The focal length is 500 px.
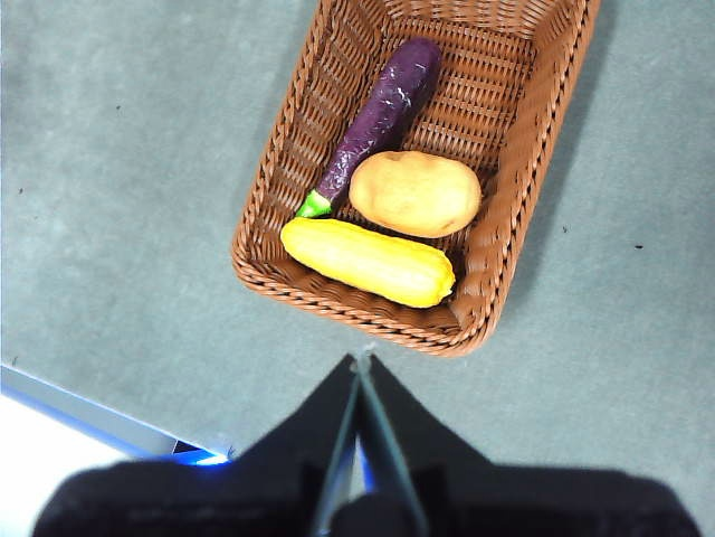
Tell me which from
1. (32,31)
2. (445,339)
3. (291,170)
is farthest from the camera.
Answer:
(32,31)

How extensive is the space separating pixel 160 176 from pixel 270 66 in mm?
138

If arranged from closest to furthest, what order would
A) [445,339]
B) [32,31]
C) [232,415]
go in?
[445,339]
[232,415]
[32,31]

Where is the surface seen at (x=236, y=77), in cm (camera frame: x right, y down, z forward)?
(-11.6, -16.9, 45.1)

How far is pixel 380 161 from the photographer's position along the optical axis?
0.348 meters

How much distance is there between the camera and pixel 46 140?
0.473 metres

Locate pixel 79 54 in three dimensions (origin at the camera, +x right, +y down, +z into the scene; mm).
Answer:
(-273, -203, 482)

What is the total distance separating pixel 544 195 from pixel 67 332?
1.370 feet

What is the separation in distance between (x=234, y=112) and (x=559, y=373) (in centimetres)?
34.5

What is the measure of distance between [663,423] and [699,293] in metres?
0.097

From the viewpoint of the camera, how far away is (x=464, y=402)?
0.383 metres

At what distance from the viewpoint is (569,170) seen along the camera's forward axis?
39.6 cm

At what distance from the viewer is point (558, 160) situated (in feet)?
1.309

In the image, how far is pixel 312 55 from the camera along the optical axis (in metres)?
0.373

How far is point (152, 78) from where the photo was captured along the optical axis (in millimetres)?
465

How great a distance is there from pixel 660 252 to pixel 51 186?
20.41 inches

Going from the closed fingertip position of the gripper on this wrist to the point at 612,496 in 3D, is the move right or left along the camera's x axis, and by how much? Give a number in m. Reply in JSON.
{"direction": "right", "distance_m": 0.027}

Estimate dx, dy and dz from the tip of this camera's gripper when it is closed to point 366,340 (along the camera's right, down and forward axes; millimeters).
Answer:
(1, 33, 267)

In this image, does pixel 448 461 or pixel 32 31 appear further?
pixel 32 31

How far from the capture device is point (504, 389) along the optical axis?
14.93 inches

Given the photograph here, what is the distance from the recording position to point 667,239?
376 millimetres

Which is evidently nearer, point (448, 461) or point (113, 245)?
point (448, 461)

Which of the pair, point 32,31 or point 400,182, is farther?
point 32,31

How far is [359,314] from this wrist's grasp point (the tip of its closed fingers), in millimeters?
202

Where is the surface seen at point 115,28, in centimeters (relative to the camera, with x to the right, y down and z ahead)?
(-23.8, -22.6, 48.0)

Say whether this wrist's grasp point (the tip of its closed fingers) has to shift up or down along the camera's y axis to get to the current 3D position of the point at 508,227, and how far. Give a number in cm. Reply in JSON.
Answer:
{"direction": "up", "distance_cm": 5.2}

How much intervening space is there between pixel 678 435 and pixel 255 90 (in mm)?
430
